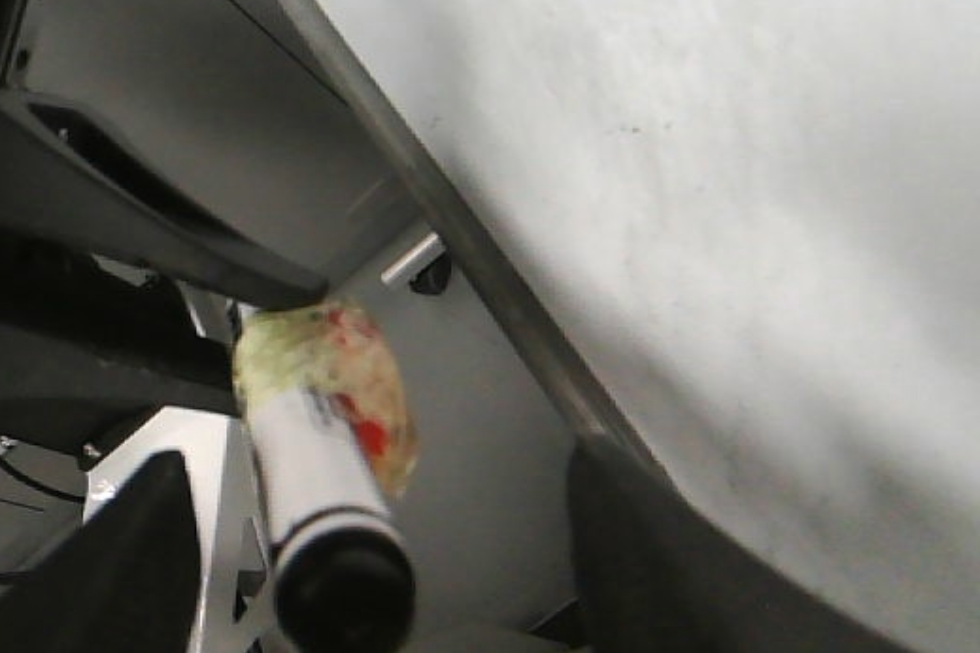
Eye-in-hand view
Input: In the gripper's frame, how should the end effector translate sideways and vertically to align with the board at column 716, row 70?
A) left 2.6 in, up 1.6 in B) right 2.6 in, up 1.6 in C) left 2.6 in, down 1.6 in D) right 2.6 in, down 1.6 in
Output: B
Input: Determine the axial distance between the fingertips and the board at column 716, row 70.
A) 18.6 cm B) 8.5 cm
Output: B
